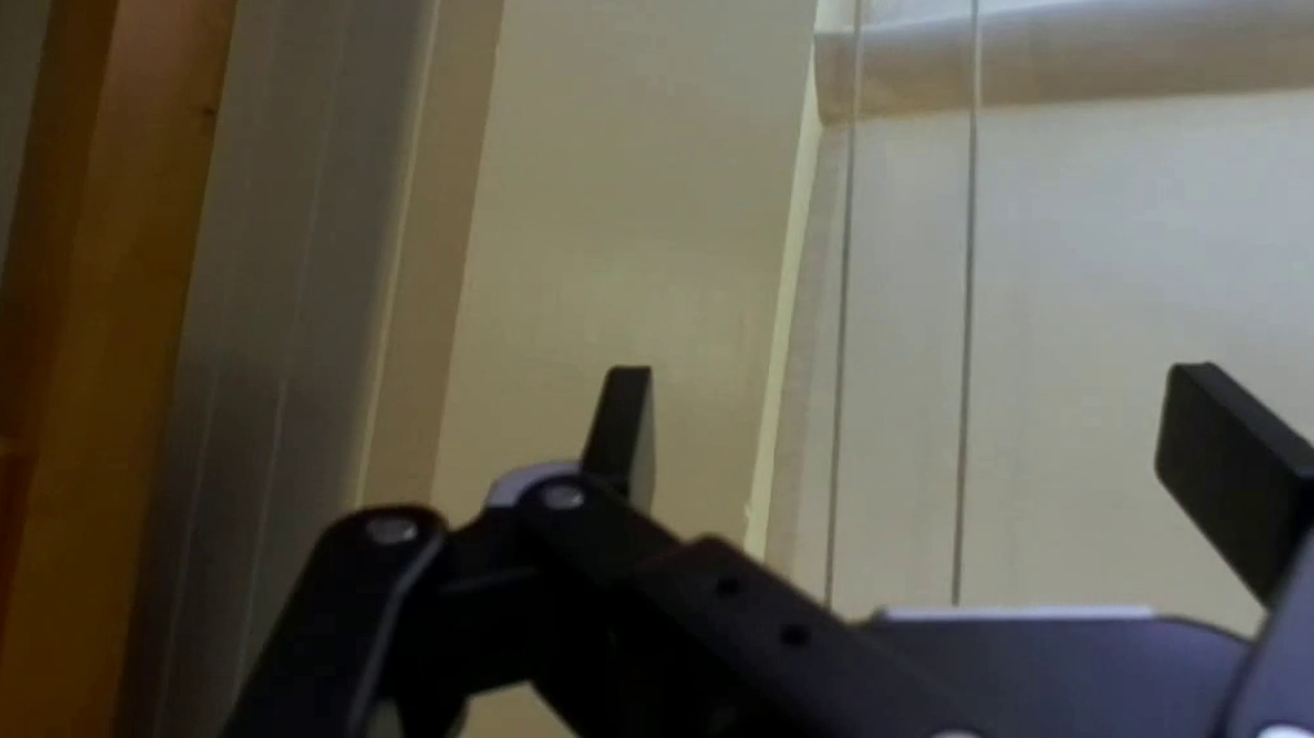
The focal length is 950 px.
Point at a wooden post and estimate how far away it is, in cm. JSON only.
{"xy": [82, 347], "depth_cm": 33.5}
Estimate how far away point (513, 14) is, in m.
0.352
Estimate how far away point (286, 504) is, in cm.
44.4
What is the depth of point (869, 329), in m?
0.247
